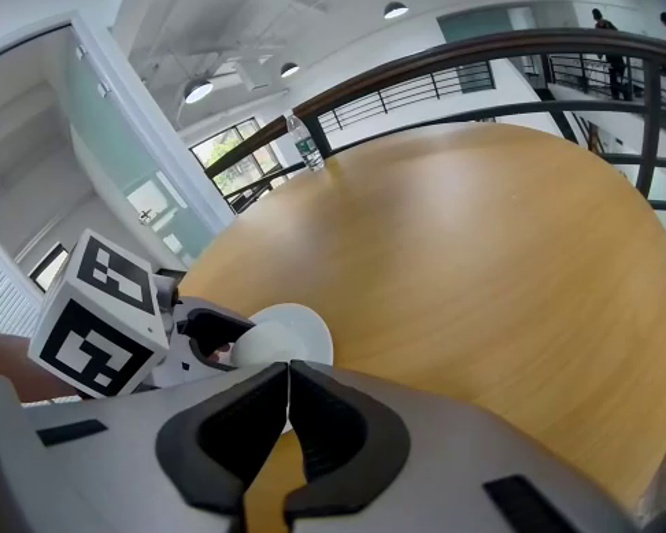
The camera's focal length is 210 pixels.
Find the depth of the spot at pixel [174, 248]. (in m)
That's 1.51 m.
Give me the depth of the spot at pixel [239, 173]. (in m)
I'd say 4.25 m.
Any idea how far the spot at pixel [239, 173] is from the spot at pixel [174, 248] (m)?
Roughly 3.52 m in a straight line.
